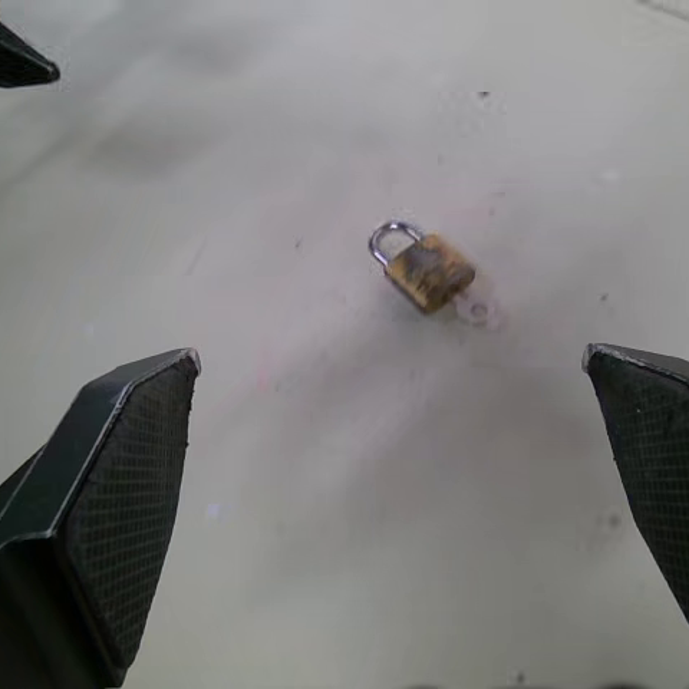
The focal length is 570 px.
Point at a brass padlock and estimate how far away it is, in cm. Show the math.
Pixel: (427, 272)
Edge pixels: (395, 285), (441, 239)
Span in pixels = sqrt((441 - 395)^2 + (285 - 239)^2) = 65 px
Actual span ≈ 2.3 cm
Depth = focal length * actual span / span in pixels = 570 * 2.3 / 65 = 20.2 cm
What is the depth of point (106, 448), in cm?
6.6
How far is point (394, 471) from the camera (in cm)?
16.7
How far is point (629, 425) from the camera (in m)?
0.089
